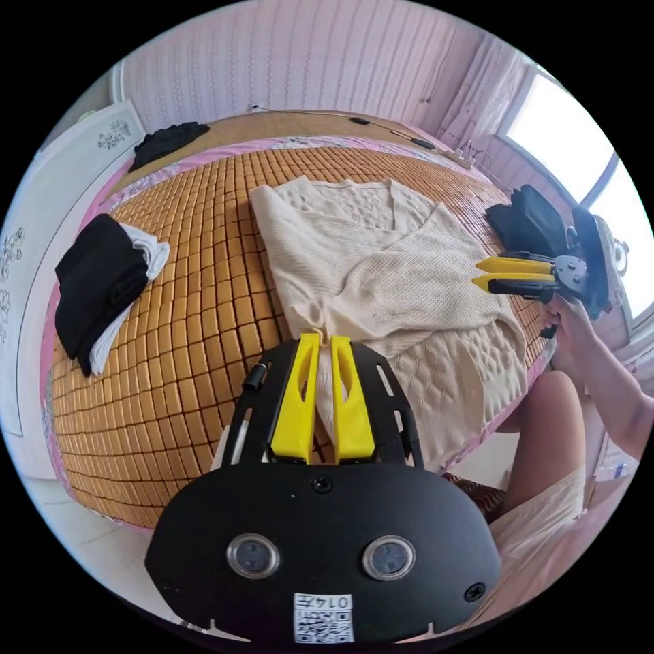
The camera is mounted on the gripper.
Query: How far does the camera sit from the surface at <426, 289> (cm)?
Result: Roughly 28.3 cm.
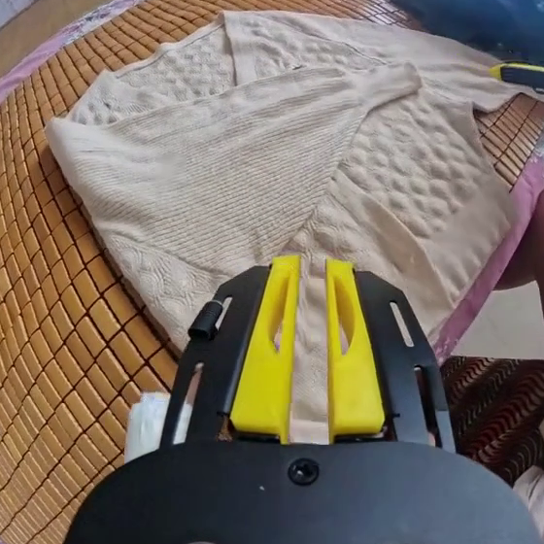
Query: How far does the camera sit from the surface at <364, 247> (cm)?
Result: Roughly 26.0 cm.
